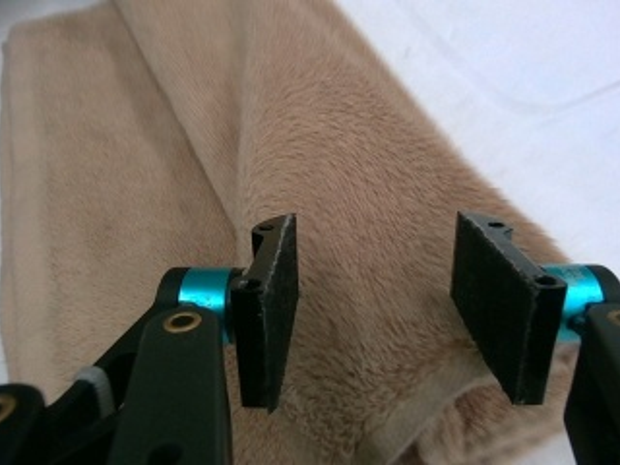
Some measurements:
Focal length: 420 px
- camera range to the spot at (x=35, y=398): 5.6 cm.
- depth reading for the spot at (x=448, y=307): 13.5 cm.
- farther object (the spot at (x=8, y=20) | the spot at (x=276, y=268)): The spot at (x=8, y=20).
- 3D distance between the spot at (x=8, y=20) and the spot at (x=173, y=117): 19.8 cm.
